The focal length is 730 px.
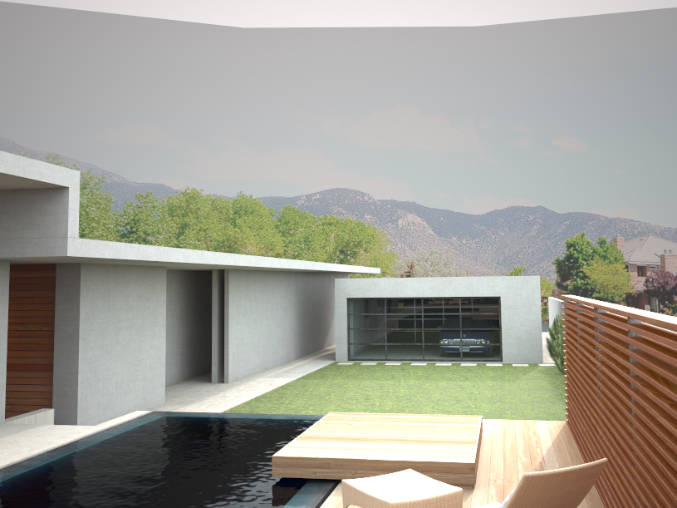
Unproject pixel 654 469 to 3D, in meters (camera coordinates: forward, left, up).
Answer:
(4.19, -1.79, -1.21)

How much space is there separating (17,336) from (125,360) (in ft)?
6.49

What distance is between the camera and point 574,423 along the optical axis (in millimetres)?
9092

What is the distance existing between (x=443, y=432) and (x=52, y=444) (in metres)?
4.84

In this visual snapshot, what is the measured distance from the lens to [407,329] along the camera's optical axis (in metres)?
24.7

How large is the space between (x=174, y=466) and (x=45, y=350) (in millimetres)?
7242

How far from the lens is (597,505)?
646 centimetres

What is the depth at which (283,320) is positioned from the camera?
962 inches

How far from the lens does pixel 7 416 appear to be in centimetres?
1328

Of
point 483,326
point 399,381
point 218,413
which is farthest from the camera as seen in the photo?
point 483,326

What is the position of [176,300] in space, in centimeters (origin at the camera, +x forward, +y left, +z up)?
(1992, 434, -124)

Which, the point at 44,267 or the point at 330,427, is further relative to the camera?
the point at 44,267

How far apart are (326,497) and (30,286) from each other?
27.7ft

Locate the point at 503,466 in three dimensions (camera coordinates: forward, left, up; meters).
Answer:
(7.89, -1.75, -2.24)

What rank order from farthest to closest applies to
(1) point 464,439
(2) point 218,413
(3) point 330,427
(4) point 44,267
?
(4) point 44,267 > (2) point 218,413 > (3) point 330,427 > (1) point 464,439

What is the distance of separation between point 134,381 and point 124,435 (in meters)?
4.87

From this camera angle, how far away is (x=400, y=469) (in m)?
7.19

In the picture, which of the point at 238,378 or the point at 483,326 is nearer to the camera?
the point at 238,378

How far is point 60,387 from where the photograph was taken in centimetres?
1280

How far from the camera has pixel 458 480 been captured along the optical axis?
7069 millimetres

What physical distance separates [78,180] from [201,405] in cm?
726

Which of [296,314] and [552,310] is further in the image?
[552,310]

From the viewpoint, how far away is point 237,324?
20.2 meters
